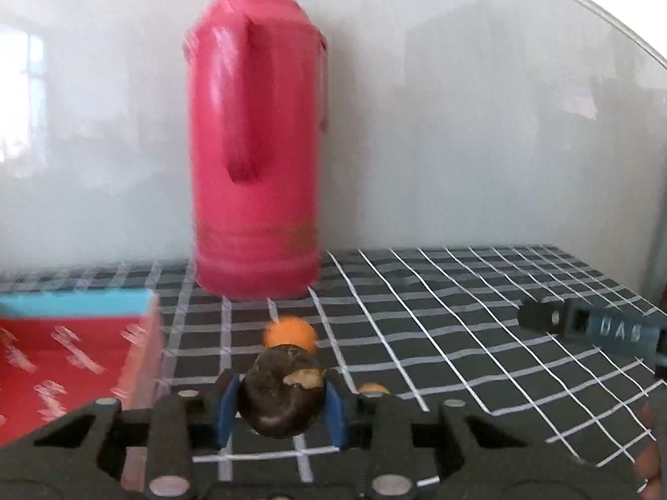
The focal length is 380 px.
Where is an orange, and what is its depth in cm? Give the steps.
Pixel: (289, 330)
Edges: (265, 329), (316, 337)
Apparent size = sqrt((316 - 265)**2 + (337 - 329)**2) = 52 px
Actual size ~ 4.0 cm
Distance = focal length * actual size / apparent size = 380 * 4.0 / 52 = 29.2 cm
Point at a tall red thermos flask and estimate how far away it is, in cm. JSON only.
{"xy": [256, 53], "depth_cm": 29.1}
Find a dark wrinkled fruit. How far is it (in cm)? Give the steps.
Pixel: (281, 398)
Edges: (255, 430), (311, 354)
Apparent size = sqrt((311 - 255)**2 + (430 - 354)**2) = 94 px
Actual size ~ 3.3 cm
Distance = focal length * actual size / apparent size = 380 * 3.3 / 94 = 13.3 cm
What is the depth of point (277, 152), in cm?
34.4
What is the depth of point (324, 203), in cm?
51.6
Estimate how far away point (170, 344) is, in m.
0.321
